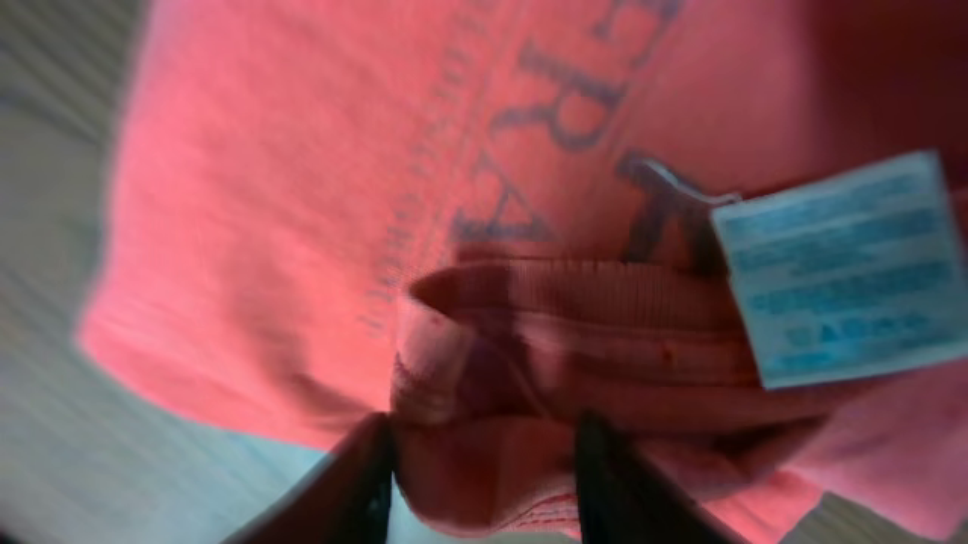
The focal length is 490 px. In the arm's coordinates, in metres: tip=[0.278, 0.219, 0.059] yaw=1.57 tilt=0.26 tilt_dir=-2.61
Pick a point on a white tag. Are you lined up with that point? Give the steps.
White tag: pixel (841, 247)
Where the gripper would land: (478, 449)
Error right in the image: about 0.063 m
Error up in the image: about 0.040 m
Image right, in the arm's axes = (cos(yaw), sin(yaw)) = (cos(1.57), sin(1.57)) = (0.001, 1.000)
Image up, in the arm's axes = (-sin(yaw), cos(yaw)) = (-1.000, 0.001)
Move = error right * image right + error up * image up = 0.063 * (0.001, 1.000) + 0.040 * (-1.000, 0.001) = (-0.040, 0.063) m
New position = tip + move = (0.278, 0.219) + (-0.040, 0.063) = (0.238, 0.282) m
Distance to move = sqrt((-0.040)^2 + 0.063^2) = 0.075 m
Lined up (within 0.02 m)? 0.075 >= 0.02, so no
